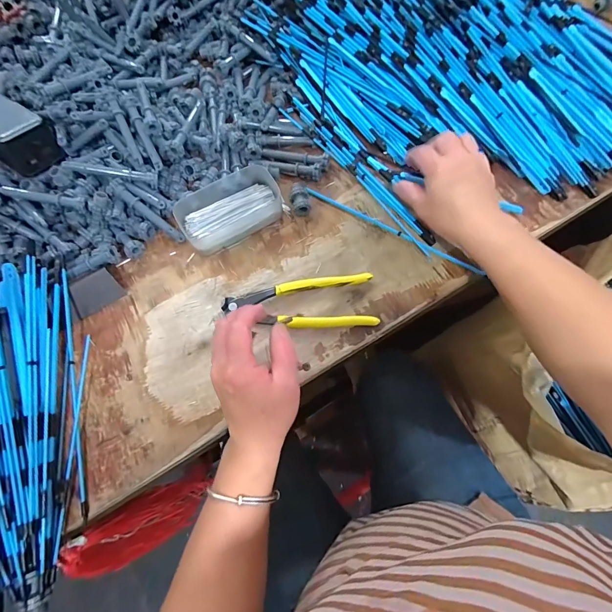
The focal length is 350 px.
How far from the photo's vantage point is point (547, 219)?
0.404 meters

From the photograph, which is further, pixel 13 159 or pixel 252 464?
pixel 13 159

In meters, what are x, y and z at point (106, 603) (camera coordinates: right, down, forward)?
(-0.620, 0.924, 1.083)

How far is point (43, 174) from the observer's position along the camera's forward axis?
1.341 ft

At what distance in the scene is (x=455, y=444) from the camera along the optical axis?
1.477 ft

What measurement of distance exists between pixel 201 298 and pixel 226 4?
463 millimetres

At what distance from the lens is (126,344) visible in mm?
376

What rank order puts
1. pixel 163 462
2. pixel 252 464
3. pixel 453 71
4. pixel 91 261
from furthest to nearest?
pixel 453 71, pixel 91 261, pixel 163 462, pixel 252 464

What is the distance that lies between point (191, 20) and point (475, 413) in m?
0.779

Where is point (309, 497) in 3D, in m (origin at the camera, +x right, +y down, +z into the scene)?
(0.005, 0.267, 0.487)

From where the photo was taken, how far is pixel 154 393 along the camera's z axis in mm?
355

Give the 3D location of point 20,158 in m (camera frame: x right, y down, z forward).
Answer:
(-0.316, -0.163, 0.386)

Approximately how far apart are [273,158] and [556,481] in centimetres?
57.3

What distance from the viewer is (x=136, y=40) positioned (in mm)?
492

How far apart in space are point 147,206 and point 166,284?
0.315 feet

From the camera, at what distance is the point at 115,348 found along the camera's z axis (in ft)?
1.230

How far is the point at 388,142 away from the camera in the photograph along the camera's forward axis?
0.445 m

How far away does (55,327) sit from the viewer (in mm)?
354

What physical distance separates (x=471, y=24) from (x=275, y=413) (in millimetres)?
506

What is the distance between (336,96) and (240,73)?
0.490 ft

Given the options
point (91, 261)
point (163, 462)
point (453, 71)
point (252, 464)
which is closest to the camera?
point (252, 464)

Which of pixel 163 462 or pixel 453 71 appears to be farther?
pixel 453 71

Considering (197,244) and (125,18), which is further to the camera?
(125,18)
